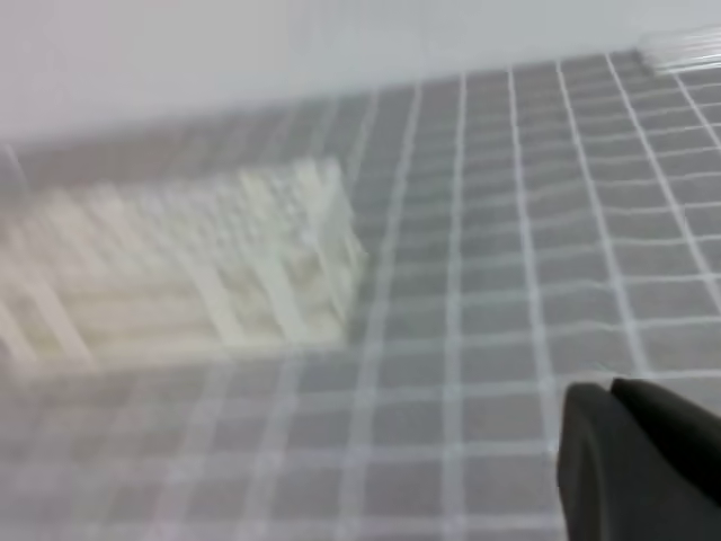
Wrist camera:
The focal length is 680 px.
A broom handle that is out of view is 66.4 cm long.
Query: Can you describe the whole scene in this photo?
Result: A blurry view shows a grey surface marked with a grid of pale lines, with a cream-colored slotted object resting on the left. A dark, rounded shape pokes in at the lower right corner, and a bit of a pale object shows at the upper right. The background behind the surface is a plain light grey.
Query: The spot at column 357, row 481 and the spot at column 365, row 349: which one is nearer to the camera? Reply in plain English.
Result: It looks like the spot at column 357, row 481 is nearer.
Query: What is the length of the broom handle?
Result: The broom handle is 66.4 cm long.
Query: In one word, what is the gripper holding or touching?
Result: Nothing
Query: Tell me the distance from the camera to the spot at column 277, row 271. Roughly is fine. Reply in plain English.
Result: Roughly 38 centimeters from the viewpoint.
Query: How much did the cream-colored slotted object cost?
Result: Can't tell from the photo.
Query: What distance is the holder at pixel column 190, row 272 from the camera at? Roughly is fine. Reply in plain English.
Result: About 39 centimeters.
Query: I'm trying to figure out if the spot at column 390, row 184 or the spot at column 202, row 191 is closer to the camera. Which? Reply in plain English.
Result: The closer one is the spot at column 202, row 191.
